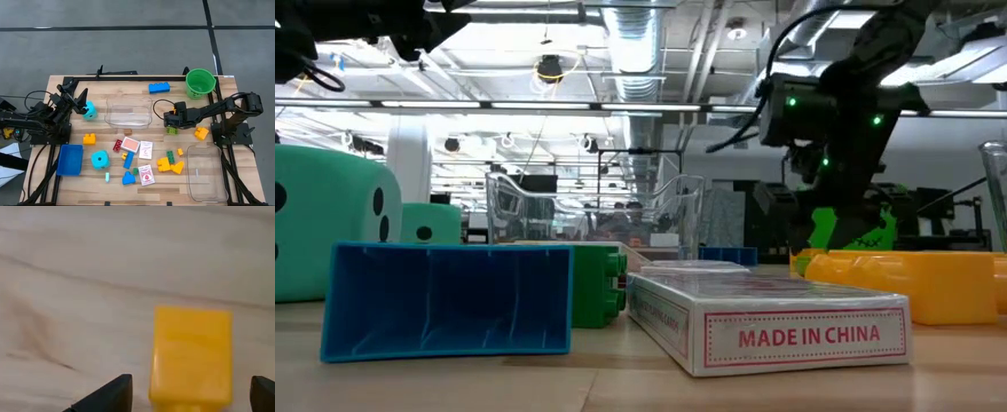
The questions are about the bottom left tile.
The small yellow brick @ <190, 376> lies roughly 0.2 inches from the fingertips.
